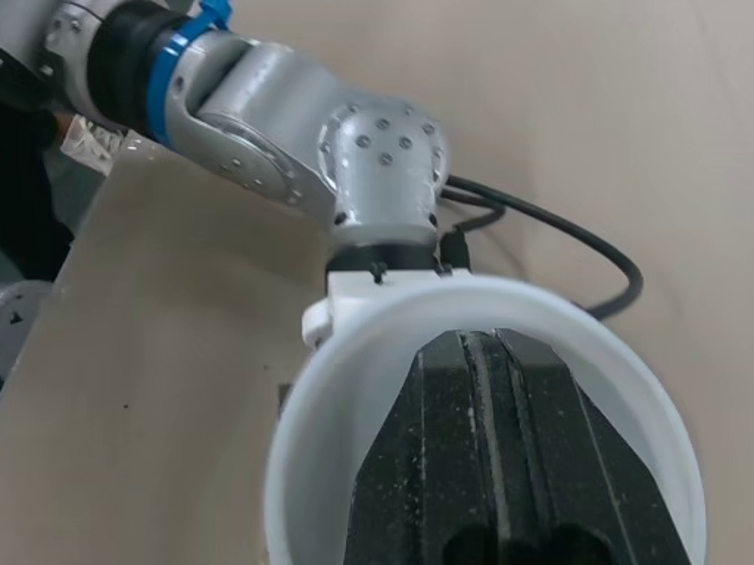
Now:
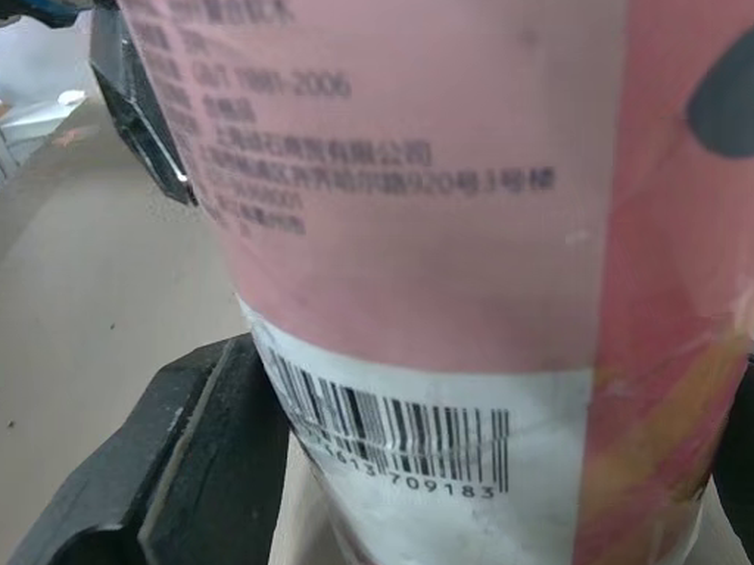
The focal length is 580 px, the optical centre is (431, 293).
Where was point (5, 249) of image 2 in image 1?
[126, 271]
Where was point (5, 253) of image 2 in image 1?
[126, 276]
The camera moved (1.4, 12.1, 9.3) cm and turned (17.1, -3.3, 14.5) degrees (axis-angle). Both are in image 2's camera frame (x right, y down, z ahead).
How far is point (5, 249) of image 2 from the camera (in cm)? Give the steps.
Match in image 1: (126, 271)
Lens distortion: small
With the camera's turn undone = (126, 271) rotated by (-17.1, 3.3, -14.5) degrees = (179, 520)
Shift in y = 520 - 249 = 271 px
Pixels from centre = 520 - 293 = 227 px
Depth = (focal length * move down - pixels from centre * move ahead) / shift = (580 * 12.1 - 227 * 9.3) / 271 = (7018 - 2111.1) / 271 = 4906.9 / 271 = 18.1 cm
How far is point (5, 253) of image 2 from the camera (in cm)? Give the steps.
Match in image 1: (126, 276)
Lens distortion: small
With the camera's turn undone = (126, 276) rotated by (-17.1, 3.3, -14.5) degrees = (179, 526)
Shift in y = 526 - 253 = 273 px
Pixels from centre = 526 - 293 = 233 px
Depth = (focal length * move down - pixels from centre * move ahead) / shift = (580 * 12.1 - 233 * 9.3) / 273 = (7018 - 2166.9) / 273 = 4851.1 / 273 = 17.8 cm
